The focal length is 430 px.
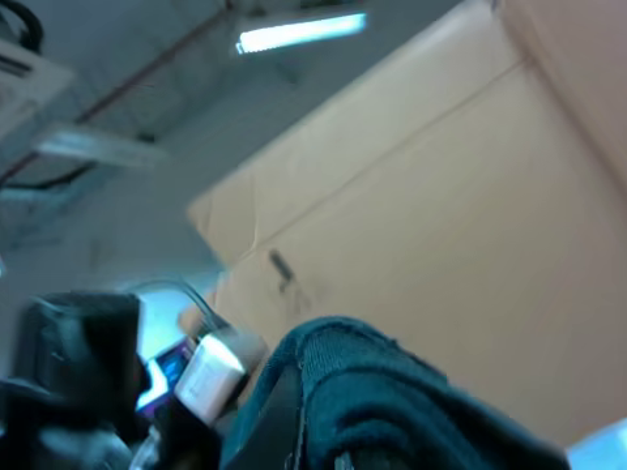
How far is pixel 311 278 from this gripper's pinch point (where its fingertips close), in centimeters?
69.2

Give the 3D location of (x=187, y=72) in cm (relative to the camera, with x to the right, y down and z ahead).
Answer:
(-87.1, -112.6, 292.6)

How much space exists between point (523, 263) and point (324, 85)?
270.5 centimetres

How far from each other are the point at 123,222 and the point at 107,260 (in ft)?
1.024

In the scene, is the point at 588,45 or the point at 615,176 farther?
the point at 615,176

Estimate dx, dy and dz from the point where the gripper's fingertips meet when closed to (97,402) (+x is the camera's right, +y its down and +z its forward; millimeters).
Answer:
(-133, 69, 165)

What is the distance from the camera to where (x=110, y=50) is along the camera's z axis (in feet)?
8.865

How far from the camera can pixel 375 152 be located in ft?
2.531

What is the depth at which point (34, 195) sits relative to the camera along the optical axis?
9.954 feet

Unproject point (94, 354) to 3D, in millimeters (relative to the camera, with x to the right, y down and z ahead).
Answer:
(-134, 73, 259)

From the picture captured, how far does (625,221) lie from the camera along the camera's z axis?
0.712 metres

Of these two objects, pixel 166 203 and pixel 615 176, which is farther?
pixel 166 203

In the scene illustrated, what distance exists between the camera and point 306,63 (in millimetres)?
3156

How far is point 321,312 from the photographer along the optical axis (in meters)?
0.786

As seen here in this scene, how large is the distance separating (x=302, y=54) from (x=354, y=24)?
1.456 ft

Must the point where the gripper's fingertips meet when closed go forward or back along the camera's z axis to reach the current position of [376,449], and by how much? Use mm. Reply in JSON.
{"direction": "back", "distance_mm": 37}

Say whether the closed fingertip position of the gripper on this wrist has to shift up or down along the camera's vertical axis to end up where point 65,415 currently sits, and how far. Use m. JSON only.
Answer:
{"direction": "down", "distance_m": 0.074}

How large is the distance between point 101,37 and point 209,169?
1.073 m

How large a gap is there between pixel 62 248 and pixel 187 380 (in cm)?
352.0

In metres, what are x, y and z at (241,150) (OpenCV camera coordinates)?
(-0.541, -0.630, 3.173)

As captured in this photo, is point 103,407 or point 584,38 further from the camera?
point 584,38

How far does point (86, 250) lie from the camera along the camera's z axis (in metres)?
3.222

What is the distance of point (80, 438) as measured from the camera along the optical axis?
0.257m

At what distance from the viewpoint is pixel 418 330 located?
30.43 inches

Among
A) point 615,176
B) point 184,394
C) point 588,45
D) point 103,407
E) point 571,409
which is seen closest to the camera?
point 184,394

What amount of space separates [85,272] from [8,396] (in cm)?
334.8

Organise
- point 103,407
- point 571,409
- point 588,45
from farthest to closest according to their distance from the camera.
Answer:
point 571,409
point 588,45
point 103,407
